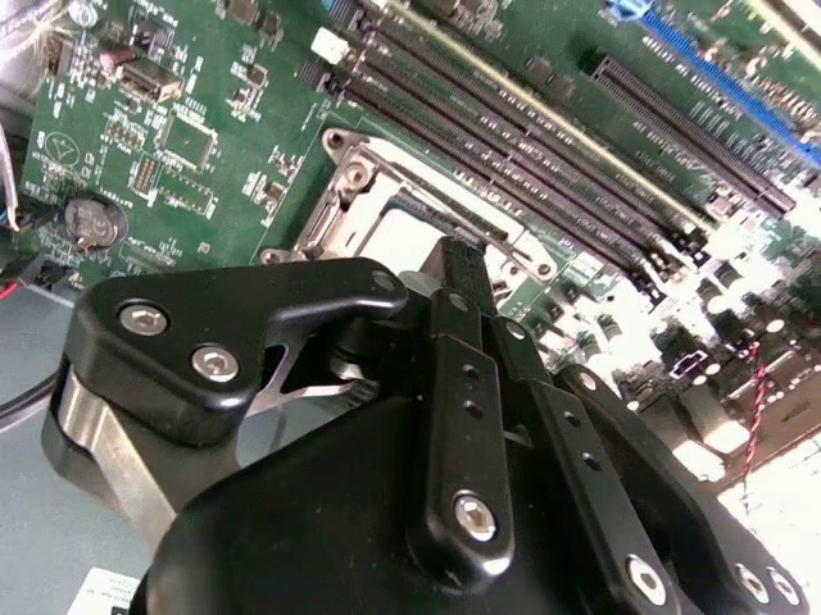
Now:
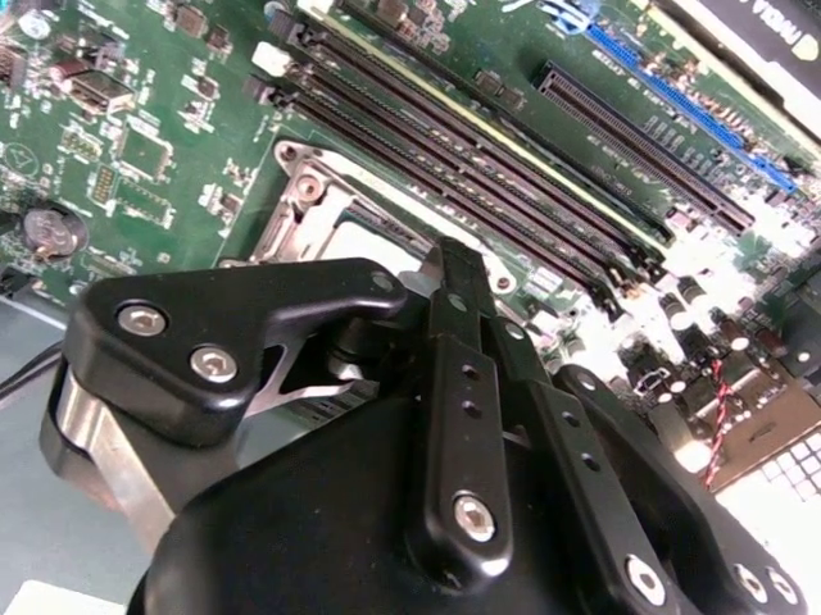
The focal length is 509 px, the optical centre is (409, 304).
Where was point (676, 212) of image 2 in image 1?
[717, 197]
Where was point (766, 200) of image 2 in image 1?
[805, 184]
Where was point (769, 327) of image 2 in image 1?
[801, 310]
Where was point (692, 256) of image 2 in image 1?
[731, 241]
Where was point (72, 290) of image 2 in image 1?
hidden
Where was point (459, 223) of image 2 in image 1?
[504, 210]
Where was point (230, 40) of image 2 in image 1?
[281, 27]
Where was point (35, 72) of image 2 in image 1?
[80, 60]
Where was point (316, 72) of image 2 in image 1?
[369, 59]
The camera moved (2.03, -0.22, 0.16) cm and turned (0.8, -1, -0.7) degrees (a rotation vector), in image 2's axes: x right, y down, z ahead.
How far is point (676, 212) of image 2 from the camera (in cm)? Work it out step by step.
Match in image 1: (717, 197)
Lens distortion: small
With the camera's turn undone = (717, 197) rotated by (-0.8, 1, 0.7) degrees = (730, 207)
Shift in x = 730 − 676 = 54 px
Pixels from centre = 730 − 409 = 321 px
Depth = (focal length × move right − pixels from centre × move ahead) ÷ shift = (509 × 2.03 − 321 × 0.16) ÷ 54 = (1033.27 − 51.36) ÷ 54 = 981.91 ÷ 54 = 18.2 cm
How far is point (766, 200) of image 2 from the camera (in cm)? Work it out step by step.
Match in image 1: (805, 184)
Lens distortion: small
With the camera's turn undone = (805, 184) rotated by (-0.8, 1, 0.7) degrees = (820, 195)
Shift in x = 820 − 766 = 54 px
Pixels from centre = 820 − 409 = 411 px
Depth = (focal length × move right − pixels from centre × move ahead) ÷ shift = (509 × 2.03 − 411 × 0.16) ÷ 54 = (1033.27 − 65.76) ÷ 54 = 967.51 ÷ 54 = 17.9 cm
